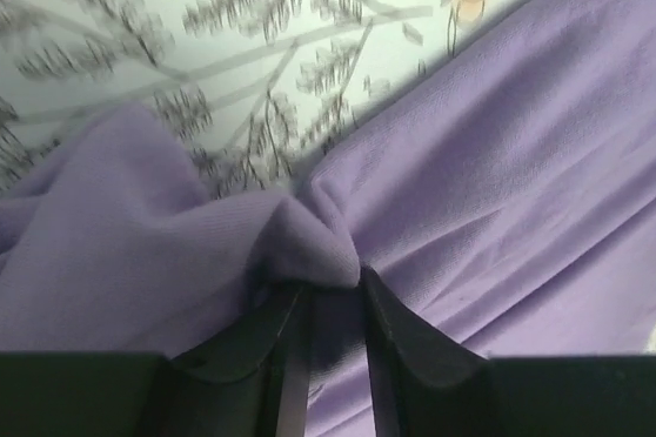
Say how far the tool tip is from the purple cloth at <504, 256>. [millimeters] 82
